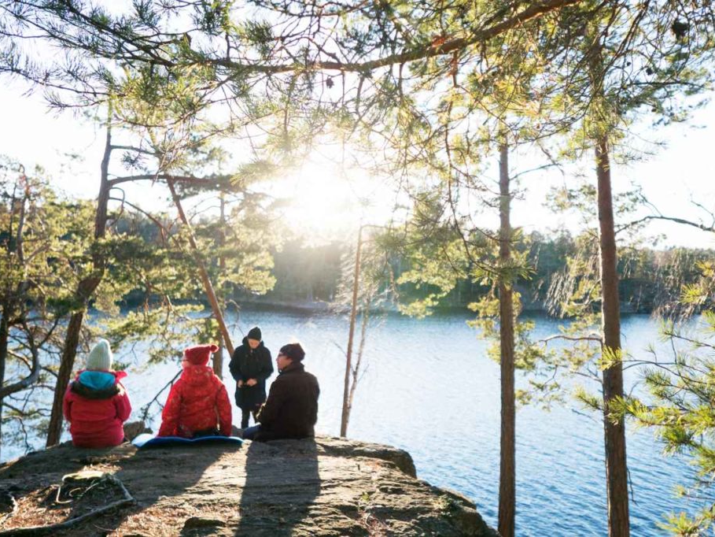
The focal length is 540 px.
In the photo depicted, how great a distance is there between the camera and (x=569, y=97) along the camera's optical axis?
10.5ft

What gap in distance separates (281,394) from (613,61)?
12.5ft

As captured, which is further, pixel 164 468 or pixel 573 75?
pixel 164 468

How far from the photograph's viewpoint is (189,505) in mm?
3520

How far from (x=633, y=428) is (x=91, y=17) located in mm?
3159

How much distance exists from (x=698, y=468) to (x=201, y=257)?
8.18m

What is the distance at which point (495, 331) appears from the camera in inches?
455

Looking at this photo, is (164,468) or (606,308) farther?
(606,308)

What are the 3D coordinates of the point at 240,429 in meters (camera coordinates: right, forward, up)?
(-1.35, 6.31, -1.85)

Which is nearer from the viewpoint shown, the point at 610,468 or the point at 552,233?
the point at 610,468

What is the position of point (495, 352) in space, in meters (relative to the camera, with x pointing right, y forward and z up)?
(2.79, 10.95, -1.70)

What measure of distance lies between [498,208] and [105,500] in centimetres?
353

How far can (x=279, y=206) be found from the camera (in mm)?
7524

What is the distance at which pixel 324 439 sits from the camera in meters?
5.48

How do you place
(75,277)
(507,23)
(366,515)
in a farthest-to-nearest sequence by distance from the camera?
(75,277)
(366,515)
(507,23)

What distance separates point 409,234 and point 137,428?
6.22 metres

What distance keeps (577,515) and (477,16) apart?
13.5 meters

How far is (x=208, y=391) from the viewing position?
5.04 m

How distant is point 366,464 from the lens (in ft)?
15.7

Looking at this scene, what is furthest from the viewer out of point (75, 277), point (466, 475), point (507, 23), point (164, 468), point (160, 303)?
point (466, 475)

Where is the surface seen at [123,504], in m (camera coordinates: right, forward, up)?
(-1.44, 3.41, -1.45)

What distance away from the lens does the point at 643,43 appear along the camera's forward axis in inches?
124

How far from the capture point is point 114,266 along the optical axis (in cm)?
822
